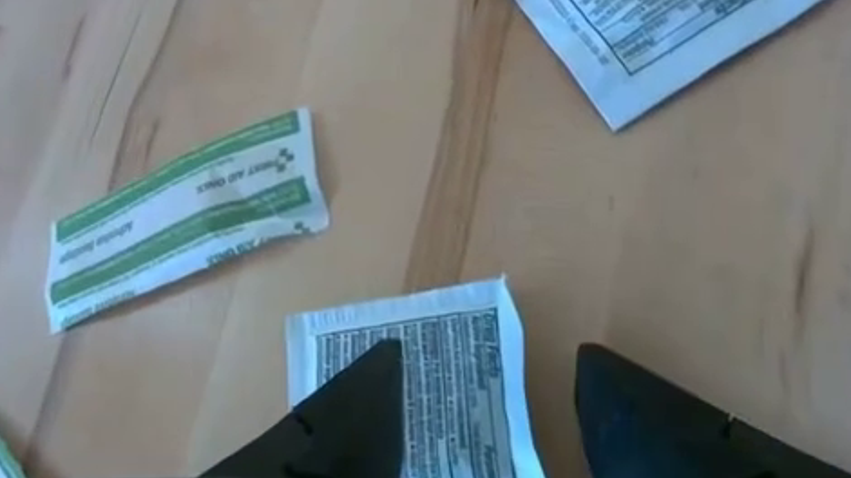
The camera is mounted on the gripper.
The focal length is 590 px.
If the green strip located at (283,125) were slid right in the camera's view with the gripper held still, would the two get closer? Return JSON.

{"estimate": "yes"}

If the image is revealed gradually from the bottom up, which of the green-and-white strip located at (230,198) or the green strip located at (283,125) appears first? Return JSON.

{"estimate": "the green-and-white strip"}

